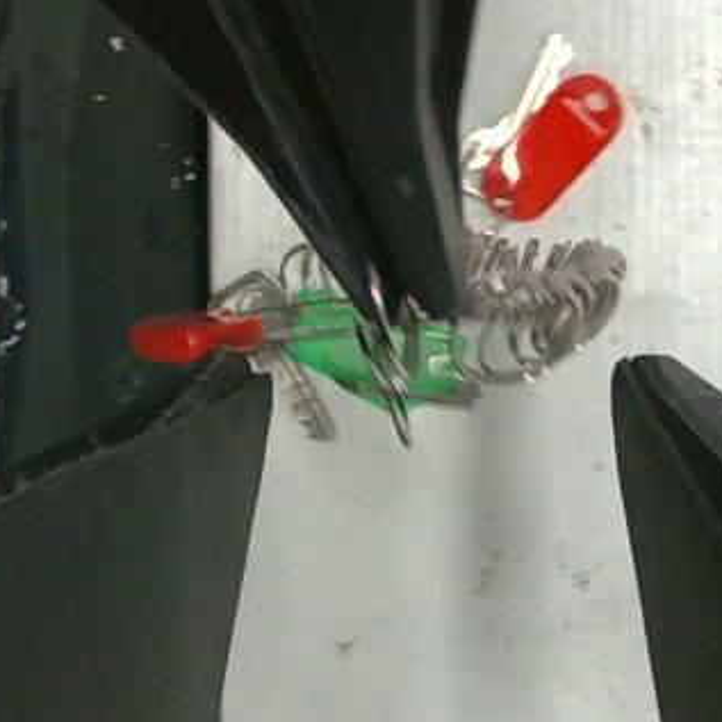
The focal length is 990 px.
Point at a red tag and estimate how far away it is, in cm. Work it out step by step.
Pixel: (538, 162)
Endpoints: (496, 208), (611, 85)
Size in the image = √((611 − 496)² + (208 − 85)²) = 168 px
Physical size ≈ 4.9 cm
Distance = focal length × physical size / size in the image = 990 × 4.9 / 168 = 28.9 cm
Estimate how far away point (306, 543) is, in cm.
28.8
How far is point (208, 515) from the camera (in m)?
0.118
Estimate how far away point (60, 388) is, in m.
0.292
